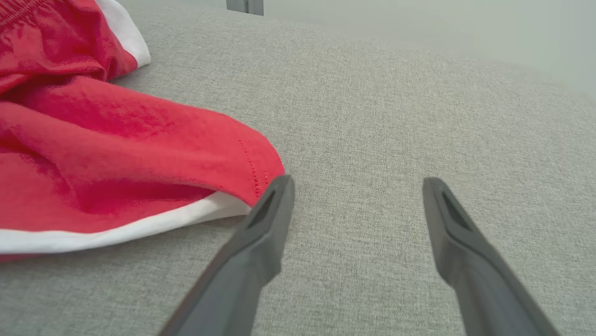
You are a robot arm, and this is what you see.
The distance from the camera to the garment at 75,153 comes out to 0.168 m.
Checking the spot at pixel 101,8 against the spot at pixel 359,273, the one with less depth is the spot at pixel 359,273.
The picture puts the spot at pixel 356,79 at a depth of 0.288 m.
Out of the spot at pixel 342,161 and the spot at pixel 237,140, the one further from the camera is the spot at pixel 342,161.
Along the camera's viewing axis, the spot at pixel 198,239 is 0.173 m out.
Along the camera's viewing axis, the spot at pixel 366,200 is 0.192 m out.
